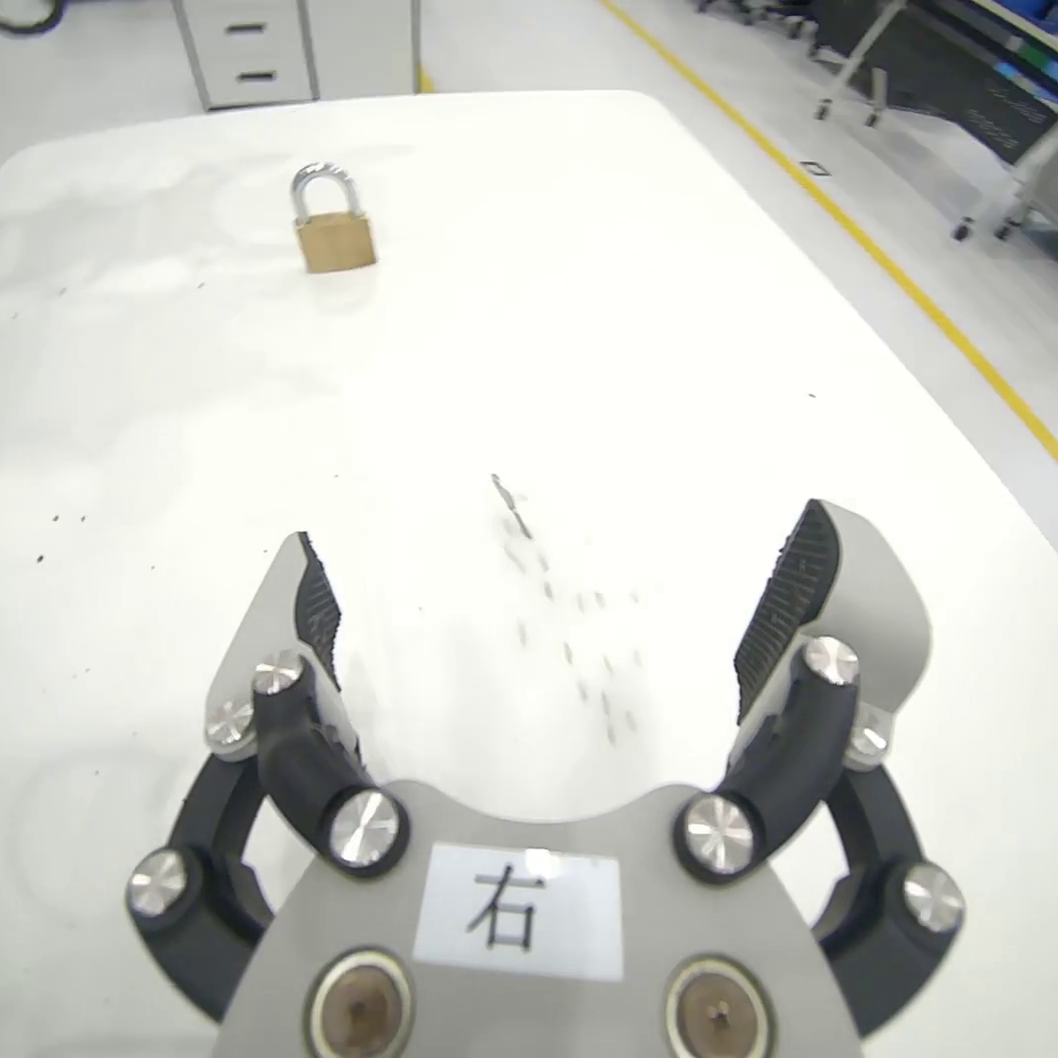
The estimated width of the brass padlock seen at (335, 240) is 0.04 m.
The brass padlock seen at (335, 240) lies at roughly 0.30 m from the camera.
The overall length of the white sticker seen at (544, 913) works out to 0.02 m.
